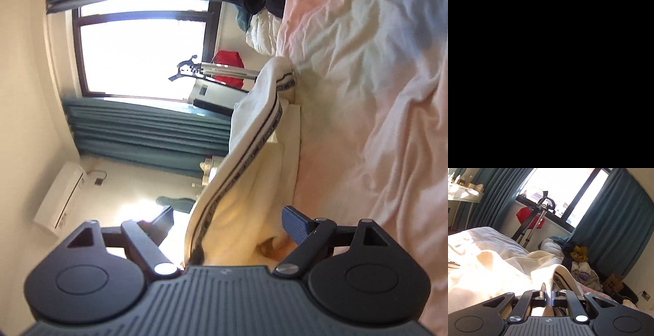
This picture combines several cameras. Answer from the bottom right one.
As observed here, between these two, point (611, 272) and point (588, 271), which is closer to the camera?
point (588, 271)

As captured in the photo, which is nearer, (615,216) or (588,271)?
(588,271)

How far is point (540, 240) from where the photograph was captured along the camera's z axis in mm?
1595

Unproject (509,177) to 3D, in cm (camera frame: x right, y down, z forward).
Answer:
(-57.3, -104.9, 126.0)

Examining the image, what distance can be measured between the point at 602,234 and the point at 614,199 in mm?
609

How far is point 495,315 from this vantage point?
0.194 feet

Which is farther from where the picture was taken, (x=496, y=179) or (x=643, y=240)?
(x=643, y=240)

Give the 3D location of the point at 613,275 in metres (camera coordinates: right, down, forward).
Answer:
(0.958, 0.351, 1.529)

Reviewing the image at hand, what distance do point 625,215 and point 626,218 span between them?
62 millimetres

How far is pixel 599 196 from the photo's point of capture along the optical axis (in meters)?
1.354

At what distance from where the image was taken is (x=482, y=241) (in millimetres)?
398

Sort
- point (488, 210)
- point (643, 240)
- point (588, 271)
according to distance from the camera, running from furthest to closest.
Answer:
point (643, 240) → point (488, 210) → point (588, 271)

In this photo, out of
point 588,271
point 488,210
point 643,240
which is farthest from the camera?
point 643,240

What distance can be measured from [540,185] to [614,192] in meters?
1.139

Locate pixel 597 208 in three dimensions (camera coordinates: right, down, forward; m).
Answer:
(0.649, -0.610, 1.411)

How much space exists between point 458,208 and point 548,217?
4.691 ft

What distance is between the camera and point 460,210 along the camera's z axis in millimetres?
1272

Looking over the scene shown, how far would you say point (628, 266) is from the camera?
68.54 inches

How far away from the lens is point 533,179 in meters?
1.482

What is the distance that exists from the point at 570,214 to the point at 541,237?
589mm

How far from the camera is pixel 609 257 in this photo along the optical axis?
1.671m

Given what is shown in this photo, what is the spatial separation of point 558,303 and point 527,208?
1.375 m

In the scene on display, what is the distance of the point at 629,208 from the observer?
4.717ft
